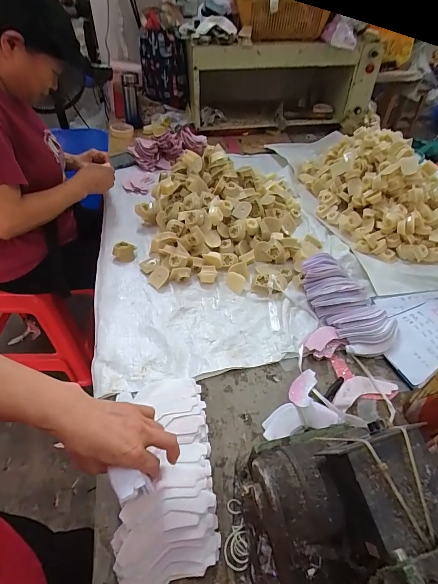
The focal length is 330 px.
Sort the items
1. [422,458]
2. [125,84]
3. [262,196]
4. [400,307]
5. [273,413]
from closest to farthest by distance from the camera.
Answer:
[422,458]
[273,413]
[400,307]
[262,196]
[125,84]

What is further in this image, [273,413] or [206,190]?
[206,190]

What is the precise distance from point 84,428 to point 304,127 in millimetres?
1505

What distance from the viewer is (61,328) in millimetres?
1054

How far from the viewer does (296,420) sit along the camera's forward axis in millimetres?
517

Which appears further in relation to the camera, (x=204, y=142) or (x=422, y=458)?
(x=204, y=142)

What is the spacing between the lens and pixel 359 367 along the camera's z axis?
0.625m

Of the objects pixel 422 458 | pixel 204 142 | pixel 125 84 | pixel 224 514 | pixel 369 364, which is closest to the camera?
pixel 422 458

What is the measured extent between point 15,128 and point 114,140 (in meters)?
0.740

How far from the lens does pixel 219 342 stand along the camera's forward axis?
0.643 metres

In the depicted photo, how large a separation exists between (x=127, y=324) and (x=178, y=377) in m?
0.164

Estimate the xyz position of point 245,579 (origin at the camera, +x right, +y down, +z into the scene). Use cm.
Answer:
(3.2, 35.2, 40.1)

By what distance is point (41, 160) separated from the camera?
773mm

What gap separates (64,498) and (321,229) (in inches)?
45.38

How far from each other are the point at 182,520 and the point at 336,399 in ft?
1.019

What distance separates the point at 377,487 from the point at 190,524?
247mm

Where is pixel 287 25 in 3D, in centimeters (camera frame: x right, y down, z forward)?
(26.5, -103.5, 127.0)

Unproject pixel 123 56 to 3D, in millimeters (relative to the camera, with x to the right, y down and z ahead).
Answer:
(-411, -1014, 1405)

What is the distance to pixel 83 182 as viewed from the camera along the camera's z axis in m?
0.857

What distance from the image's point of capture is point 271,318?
69.1 cm

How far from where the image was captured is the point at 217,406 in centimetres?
55.8

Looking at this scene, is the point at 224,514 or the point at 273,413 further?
the point at 273,413

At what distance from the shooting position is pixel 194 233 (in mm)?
794
